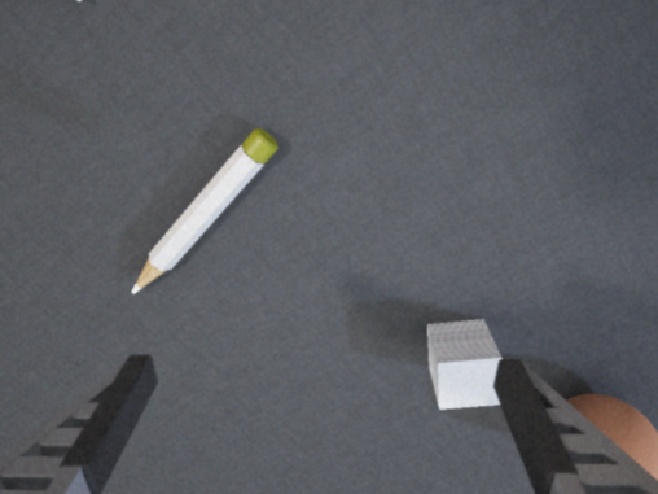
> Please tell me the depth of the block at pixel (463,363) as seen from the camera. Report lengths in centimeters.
Approx. 16.8 cm.
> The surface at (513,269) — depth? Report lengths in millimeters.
Approx. 176 mm.
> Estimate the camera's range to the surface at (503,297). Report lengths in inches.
Approx. 7.2 in.
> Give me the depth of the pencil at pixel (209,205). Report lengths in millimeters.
Approx. 157 mm.
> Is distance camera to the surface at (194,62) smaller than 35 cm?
Yep.
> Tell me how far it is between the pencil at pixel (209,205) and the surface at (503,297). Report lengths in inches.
Approx. 4.9 in.
